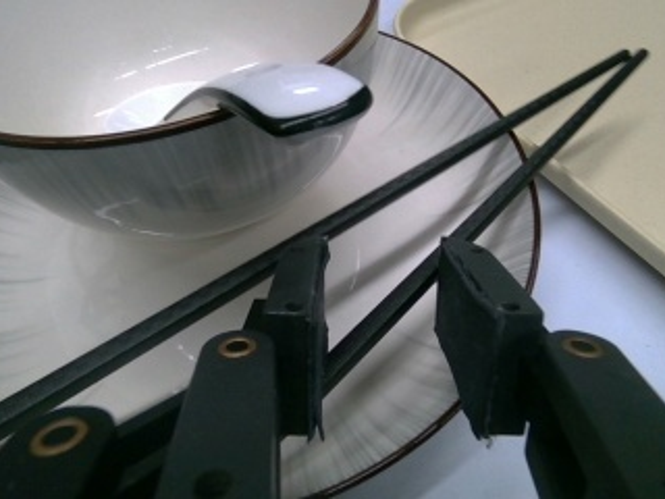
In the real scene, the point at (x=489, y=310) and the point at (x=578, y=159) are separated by 129mm, point to point.
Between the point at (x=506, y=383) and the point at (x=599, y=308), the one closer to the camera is the point at (x=506, y=383).
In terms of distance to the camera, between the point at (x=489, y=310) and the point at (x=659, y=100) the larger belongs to the point at (x=659, y=100).
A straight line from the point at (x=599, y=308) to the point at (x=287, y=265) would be 108mm long.
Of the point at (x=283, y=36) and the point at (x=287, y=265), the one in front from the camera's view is the point at (x=287, y=265).
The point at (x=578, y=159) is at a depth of 171mm.
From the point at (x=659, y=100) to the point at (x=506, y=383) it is 183mm.
